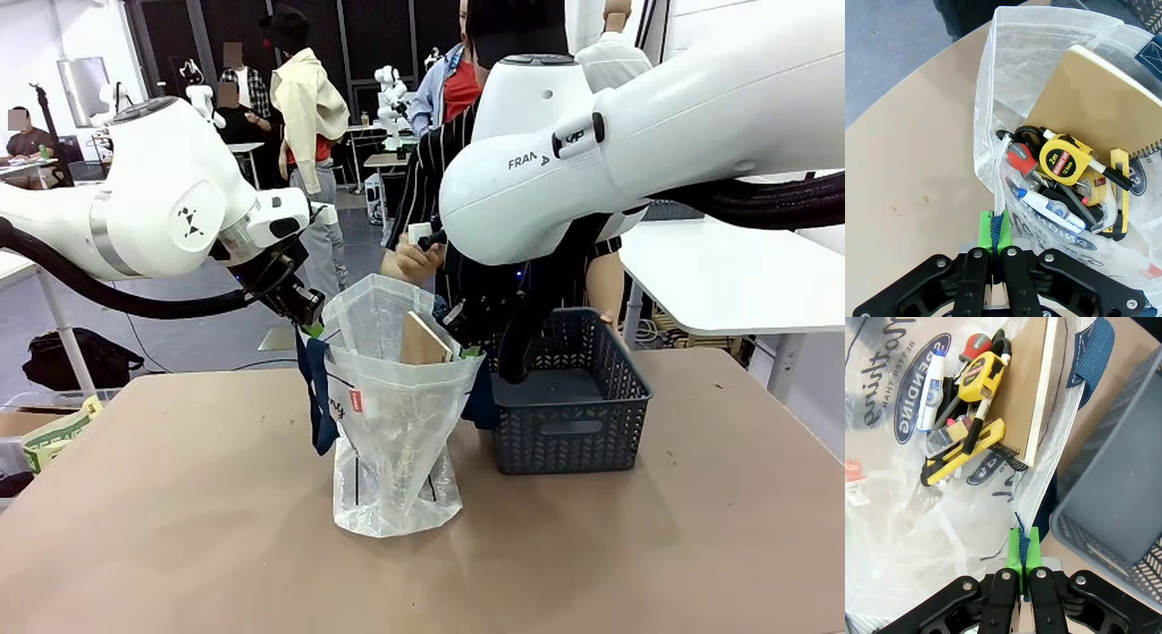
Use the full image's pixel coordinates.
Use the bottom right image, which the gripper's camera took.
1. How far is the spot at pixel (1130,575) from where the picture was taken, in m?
0.276
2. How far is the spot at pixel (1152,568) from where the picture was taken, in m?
0.297
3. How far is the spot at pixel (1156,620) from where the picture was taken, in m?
0.066
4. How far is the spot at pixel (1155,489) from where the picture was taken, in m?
0.321
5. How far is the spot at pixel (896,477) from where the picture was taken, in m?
0.270
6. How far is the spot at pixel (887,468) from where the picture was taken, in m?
0.264
